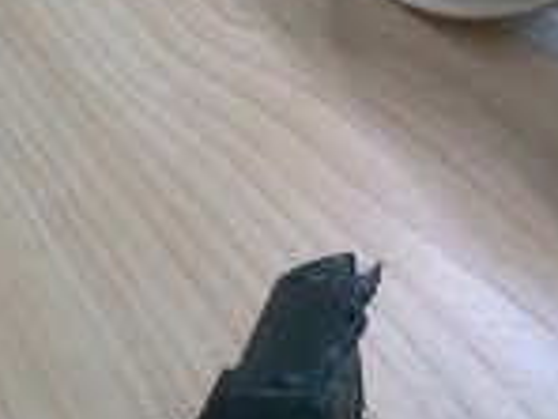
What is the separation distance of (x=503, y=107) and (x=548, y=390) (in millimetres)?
76

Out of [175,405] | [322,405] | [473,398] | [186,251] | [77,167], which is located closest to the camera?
[322,405]

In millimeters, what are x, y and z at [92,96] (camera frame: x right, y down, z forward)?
(-51, -31, 247)

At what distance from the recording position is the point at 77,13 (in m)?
0.273

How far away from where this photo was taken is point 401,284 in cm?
17.7

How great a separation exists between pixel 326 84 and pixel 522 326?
0.090 metres

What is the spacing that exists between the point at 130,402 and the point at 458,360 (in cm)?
7.1

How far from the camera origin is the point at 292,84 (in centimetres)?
22.5

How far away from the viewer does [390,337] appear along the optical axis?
170 millimetres

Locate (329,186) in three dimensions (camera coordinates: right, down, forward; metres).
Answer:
(0.013, -0.005, 0.200)

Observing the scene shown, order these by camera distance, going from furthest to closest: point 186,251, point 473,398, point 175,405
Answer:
1. point 186,251
2. point 175,405
3. point 473,398

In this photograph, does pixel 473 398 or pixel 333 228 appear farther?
pixel 333 228

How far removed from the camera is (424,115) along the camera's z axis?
0.670 feet

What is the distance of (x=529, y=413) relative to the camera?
15.0cm

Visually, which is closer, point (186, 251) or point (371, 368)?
point (371, 368)

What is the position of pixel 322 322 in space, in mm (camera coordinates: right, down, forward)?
(5, 12, 86)

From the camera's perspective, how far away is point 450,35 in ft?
0.716

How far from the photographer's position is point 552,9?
195 mm

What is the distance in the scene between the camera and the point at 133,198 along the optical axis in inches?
8.56

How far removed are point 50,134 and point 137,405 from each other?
0.094 m

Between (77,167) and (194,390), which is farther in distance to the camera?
(77,167)

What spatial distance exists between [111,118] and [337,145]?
0.222 feet

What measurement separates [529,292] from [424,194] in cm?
3.7
